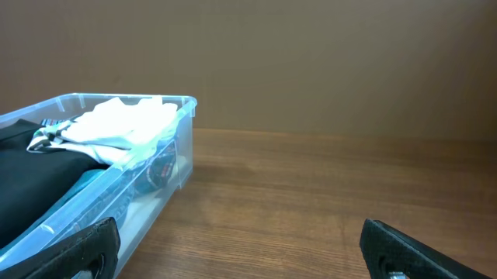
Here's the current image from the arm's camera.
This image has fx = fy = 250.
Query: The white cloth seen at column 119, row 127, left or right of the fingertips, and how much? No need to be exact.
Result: 0.16 m to the left
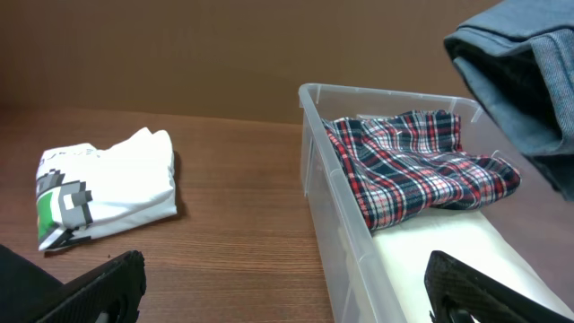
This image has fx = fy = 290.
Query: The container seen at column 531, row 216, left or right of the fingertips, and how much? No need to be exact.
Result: 0.27 m to the right
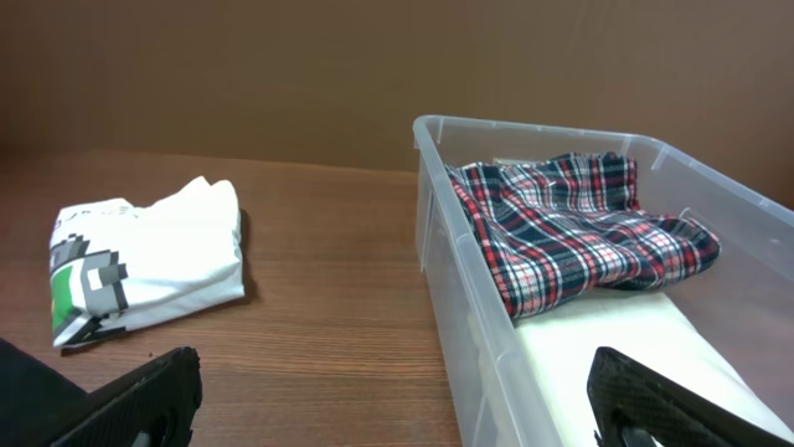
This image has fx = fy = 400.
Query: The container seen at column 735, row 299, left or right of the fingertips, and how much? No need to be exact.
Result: 0.27 m to the right
